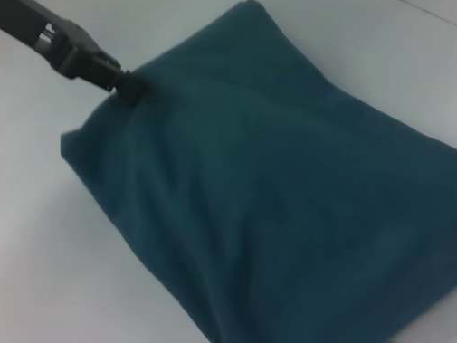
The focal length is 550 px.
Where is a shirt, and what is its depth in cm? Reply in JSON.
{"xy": [298, 199], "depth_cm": 40.2}
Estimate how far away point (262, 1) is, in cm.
54.5
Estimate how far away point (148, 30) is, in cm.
55.6
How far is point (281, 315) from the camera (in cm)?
35.9
